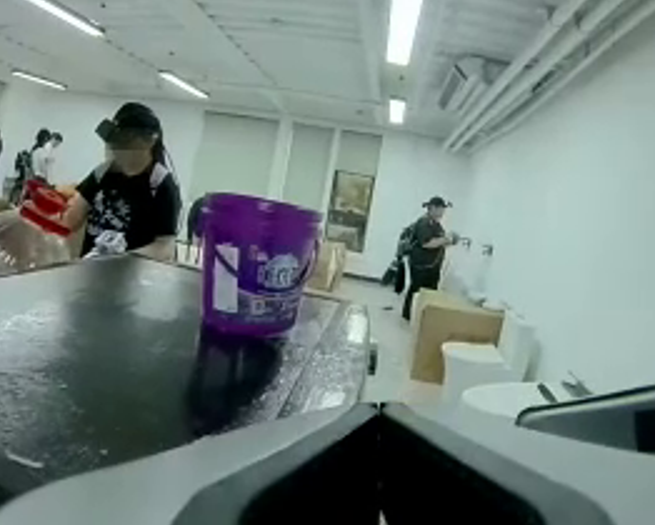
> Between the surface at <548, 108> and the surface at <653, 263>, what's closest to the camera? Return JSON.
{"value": "surface at <653, 263>"}
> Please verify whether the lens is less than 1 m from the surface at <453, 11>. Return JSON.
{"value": false}
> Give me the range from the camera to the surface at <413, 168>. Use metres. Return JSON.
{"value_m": 4.50}
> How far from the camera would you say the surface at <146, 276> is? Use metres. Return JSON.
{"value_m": 0.66}
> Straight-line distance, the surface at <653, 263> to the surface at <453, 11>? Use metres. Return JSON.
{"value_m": 2.25}
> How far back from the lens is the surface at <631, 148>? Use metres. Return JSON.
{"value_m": 1.61}
